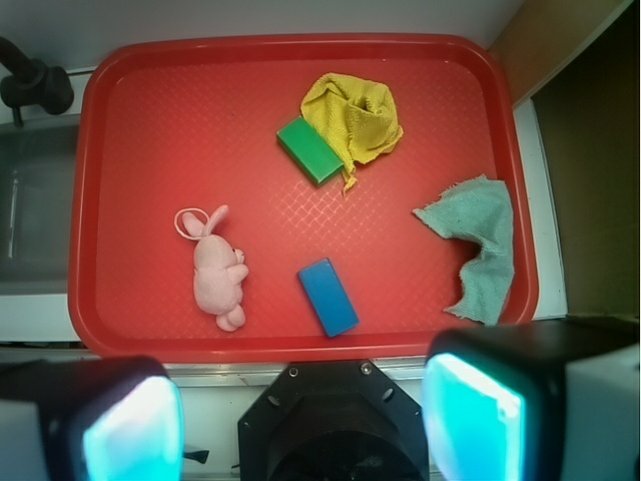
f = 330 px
| the spot at pixel (x=428, y=31) distance from viewpoint (centimetres) | 30.9 |
| depth of the green block (centimetres) | 28.9 |
| pink bunny (x, y) | (x=216, y=271) |
| distance camera to the teal cloth (centimetres) | 27.8 |
